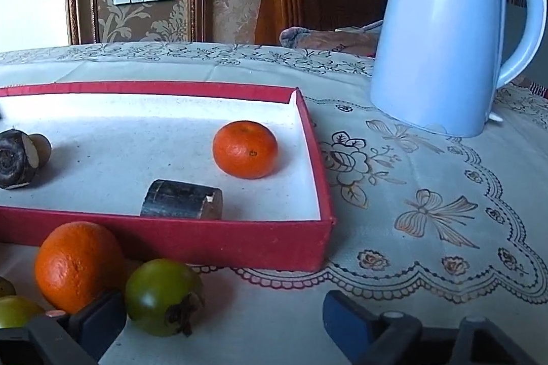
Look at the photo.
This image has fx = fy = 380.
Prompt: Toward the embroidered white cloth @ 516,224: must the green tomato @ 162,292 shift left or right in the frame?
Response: right

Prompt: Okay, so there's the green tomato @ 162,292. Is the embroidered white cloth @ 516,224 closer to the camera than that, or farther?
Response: farther

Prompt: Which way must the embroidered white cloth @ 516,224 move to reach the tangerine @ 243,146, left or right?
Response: left

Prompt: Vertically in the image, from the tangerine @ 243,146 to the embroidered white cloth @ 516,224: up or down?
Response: down

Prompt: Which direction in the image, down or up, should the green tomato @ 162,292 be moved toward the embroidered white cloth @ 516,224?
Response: up

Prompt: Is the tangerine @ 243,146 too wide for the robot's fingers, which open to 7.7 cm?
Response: No

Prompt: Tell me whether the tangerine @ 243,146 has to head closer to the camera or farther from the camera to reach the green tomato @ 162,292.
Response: closer

